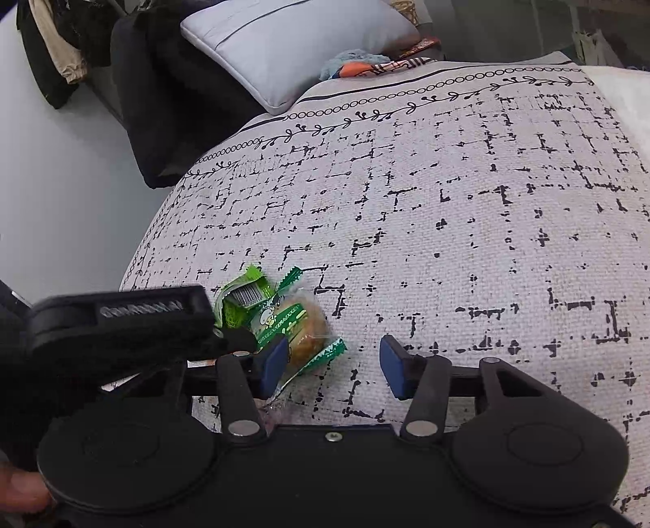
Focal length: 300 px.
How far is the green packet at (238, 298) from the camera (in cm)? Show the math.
Actual size ≈ 2.8 cm
Opposite edges: (227, 283), (250, 313)
Size in the image = √((250 − 227)² + (313 − 283)²) = 38 px
Depth = focal length × actual size / size in the image = 300 × 2.8 / 38 = 22.1 cm
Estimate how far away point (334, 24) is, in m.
0.381
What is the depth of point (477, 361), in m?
0.126
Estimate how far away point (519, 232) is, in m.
0.148
